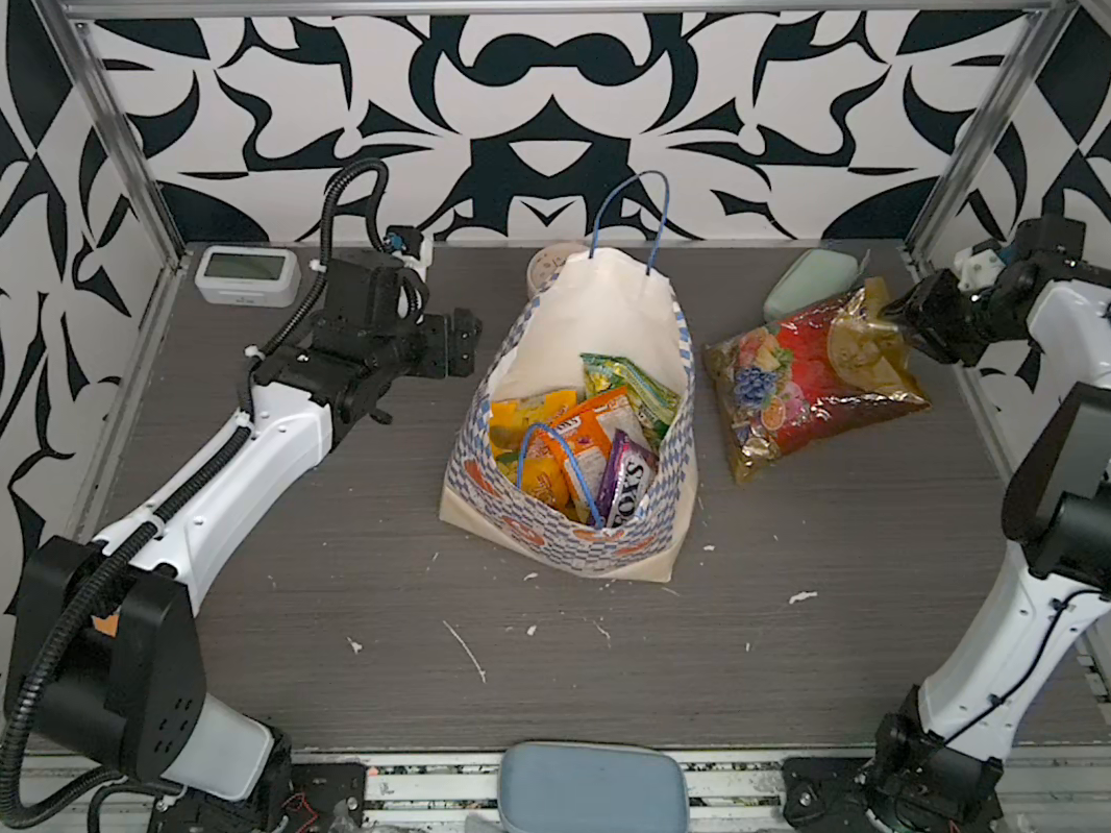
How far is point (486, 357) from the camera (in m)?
0.830
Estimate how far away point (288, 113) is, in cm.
110.7
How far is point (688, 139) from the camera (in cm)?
113.7
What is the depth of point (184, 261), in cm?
125.3
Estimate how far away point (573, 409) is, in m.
0.925
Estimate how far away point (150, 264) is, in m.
1.235
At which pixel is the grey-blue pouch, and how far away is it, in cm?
(552, 793), 73.3 cm
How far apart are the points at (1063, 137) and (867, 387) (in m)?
0.400
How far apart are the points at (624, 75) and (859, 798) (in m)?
0.867
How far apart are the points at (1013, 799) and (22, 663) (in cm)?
87.9
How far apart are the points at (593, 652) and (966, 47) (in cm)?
88.2
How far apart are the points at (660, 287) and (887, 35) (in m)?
0.488
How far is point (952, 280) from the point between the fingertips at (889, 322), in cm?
10.7
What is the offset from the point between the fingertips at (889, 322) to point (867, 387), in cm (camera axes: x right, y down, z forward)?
-5.3, 7.5, -5.8
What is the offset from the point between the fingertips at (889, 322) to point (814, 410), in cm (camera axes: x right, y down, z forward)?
-11.0, 10.2, -4.7
